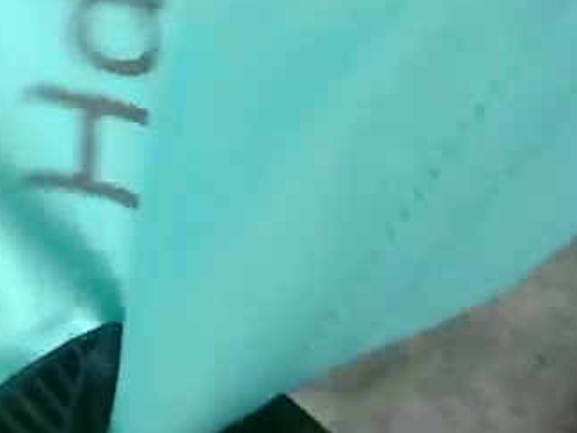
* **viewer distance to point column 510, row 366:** 17 centimeters
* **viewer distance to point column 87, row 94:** 12 centimeters
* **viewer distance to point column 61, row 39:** 12 centimeters
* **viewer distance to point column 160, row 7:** 12 centimeters
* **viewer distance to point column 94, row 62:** 12 centimeters
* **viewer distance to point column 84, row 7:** 12 centimeters
